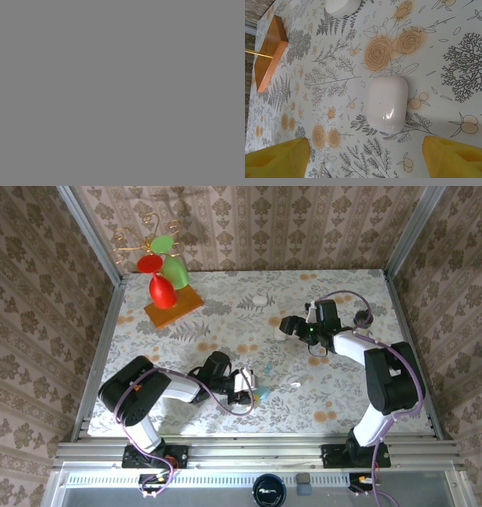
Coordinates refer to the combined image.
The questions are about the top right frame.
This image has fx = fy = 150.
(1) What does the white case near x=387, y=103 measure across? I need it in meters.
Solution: 0.041 meters
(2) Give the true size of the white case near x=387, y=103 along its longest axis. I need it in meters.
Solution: 0.058 meters
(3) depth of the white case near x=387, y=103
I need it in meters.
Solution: 0.142 meters
